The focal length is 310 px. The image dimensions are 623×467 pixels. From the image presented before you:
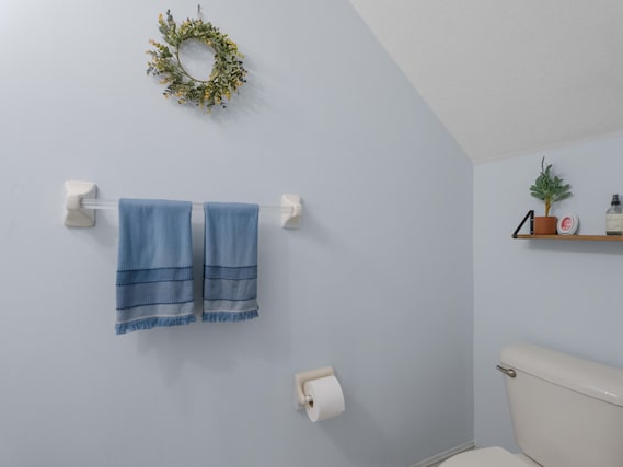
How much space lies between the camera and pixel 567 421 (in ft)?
3.33

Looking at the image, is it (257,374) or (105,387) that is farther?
(257,374)

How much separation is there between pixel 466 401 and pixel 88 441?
63.9 inches

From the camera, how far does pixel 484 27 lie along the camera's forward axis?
3.59ft

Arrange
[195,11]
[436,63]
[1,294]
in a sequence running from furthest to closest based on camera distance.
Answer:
[436,63]
[195,11]
[1,294]

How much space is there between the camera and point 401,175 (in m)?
1.42

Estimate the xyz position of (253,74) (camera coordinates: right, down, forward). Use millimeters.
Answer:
(-209, -580, 1150)

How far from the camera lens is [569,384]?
1.01 metres

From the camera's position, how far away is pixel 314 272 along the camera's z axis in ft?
4.09

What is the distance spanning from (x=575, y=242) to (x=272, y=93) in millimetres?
1331

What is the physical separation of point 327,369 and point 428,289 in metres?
0.63

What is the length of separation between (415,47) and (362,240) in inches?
33.0

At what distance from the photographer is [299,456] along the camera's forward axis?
1221 mm

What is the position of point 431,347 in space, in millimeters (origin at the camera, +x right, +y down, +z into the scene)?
(590, 555, 1497)

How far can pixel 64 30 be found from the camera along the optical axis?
932 millimetres

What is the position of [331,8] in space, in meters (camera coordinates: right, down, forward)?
(0.08, -0.92, 1.27)

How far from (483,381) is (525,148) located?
1.16 metres

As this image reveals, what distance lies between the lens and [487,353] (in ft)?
5.06

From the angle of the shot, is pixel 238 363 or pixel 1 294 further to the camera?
pixel 238 363

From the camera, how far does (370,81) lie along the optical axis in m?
1.35

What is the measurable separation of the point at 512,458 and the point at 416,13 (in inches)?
66.8

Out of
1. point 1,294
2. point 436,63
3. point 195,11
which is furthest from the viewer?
point 436,63

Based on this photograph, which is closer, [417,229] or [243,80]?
[243,80]
